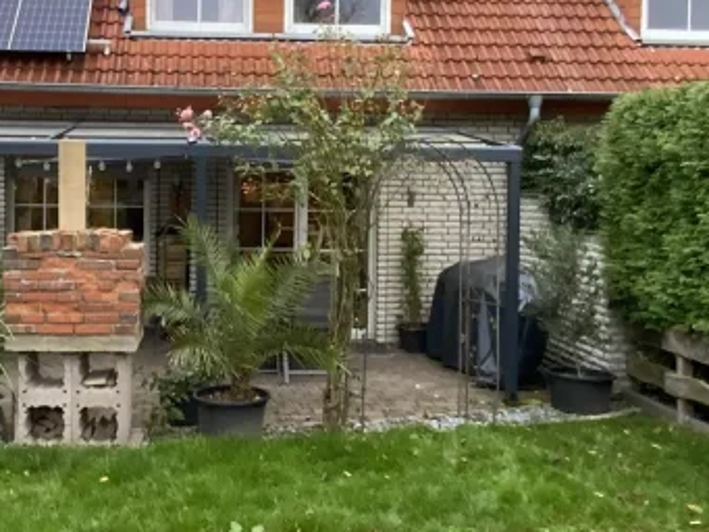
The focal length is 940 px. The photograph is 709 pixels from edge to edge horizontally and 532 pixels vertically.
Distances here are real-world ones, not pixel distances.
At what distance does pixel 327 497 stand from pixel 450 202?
20.3ft

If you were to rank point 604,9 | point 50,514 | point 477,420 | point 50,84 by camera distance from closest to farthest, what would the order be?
point 50,514 < point 477,420 < point 50,84 < point 604,9

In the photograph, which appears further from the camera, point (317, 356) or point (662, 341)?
point (662, 341)

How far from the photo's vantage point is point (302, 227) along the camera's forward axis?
11.0 m

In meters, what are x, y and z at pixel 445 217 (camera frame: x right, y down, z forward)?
(1.06, -0.60, 11.41)

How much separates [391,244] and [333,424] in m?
4.46

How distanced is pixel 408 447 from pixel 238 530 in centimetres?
186

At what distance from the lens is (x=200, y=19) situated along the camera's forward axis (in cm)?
1123

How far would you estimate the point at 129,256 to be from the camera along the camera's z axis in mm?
6582

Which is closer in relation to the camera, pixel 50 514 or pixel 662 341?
pixel 50 514

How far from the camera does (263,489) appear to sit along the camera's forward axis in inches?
227

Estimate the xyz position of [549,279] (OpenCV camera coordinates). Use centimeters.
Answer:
(169, 10, 857)

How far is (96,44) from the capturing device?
10.5m

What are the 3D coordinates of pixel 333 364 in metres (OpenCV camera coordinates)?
(-0.17, 0.72, 7.03)

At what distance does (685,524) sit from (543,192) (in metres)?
5.48

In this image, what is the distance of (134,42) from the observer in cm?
1075

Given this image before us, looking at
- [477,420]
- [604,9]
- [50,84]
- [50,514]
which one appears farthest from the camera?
[604,9]

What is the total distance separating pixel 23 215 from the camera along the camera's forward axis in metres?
11.6

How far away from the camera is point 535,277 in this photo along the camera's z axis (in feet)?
28.9

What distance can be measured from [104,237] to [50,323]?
2.33ft

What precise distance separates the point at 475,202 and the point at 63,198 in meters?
5.63

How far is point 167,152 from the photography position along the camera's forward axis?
8.16m

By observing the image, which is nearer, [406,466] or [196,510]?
[196,510]
